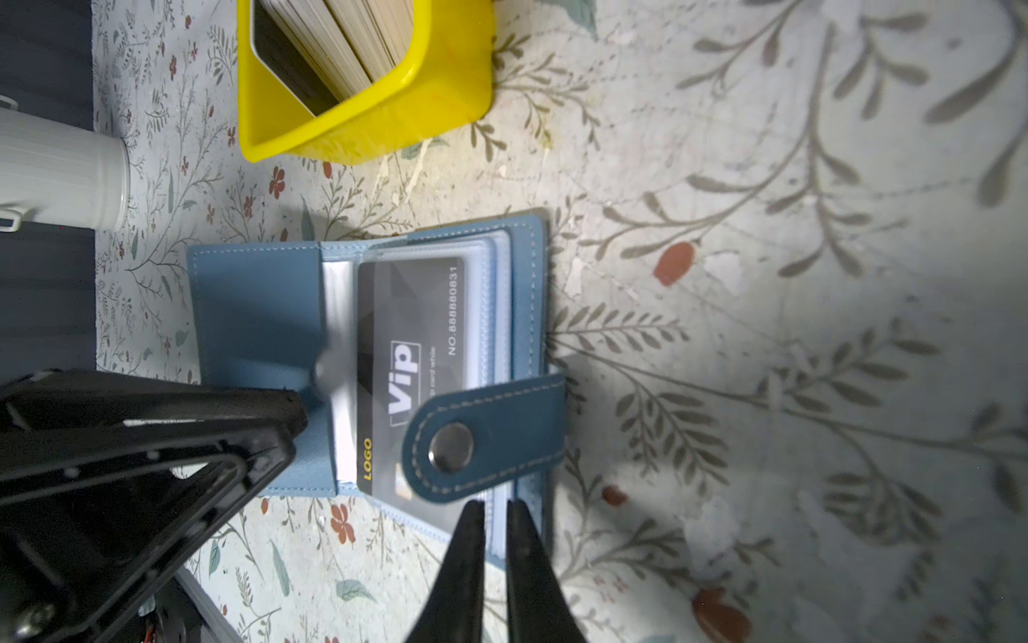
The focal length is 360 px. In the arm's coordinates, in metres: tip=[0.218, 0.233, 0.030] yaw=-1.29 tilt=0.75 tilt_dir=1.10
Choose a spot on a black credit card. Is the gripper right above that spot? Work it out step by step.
Black credit card: pixel (412, 293)
Spot straight below the gripper: (538, 492)
Offset right in the image: about -0.036 m
Offset up in the image: about 0.058 m
Image right, in the arm's axes = (cos(yaw), sin(yaw)) = (cos(-1.29), sin(-1.29)) = (0.277, -0.961)
Image up, in the arm's axes = (-sin(yaw), cos(yaw)) = (0.961, 0.277)
Move = offset right * image right + offset up * image up = -0.036 * (0.277, -0.961) + 0.058 * (0.961, 0.277) = (0.046, 0.051) m
Target = tip + move = (0.218, 0.233) + (0.046, 0.051) = (0.264, 0.284) m
Distance to move = sqrt(0.046^2 + 0.051^2) = 0.069 m
Lined up (within 0.02 m)? 0.069 >= 0.02, so no
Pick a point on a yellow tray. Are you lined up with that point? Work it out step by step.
Yellow tray: pixel (433, 95)
Spot straight below the gripper: (538, 492)
Offset right in the image: about -0.018 m
Offset up in the image: about 0.108 m
Image right, in the arm's axes = (cos(yaw), sin(yaw)) = (cos(-1.29), sin(-1.29)) = (0.277, -0.961)
Image up, in the arm's axes = (-sin(yaw), cos(yaw)) = (0.961, 0.277)
Move = offset right * image right + offset up * image up = -0.018 * (0.277, -0.961) + 0.108 * (0.961, 0.277) = (0.099, 0.047) m
Target = tip + move = (0.218, 0.233) + (0.099, 0.047) = (0.317, 0.280) m
Distance to move = sqrt(0.099^2 + 0.047^2) = 0.110 m
Lined up (within 0.02 m)? 0.110 >= 0.02, so no
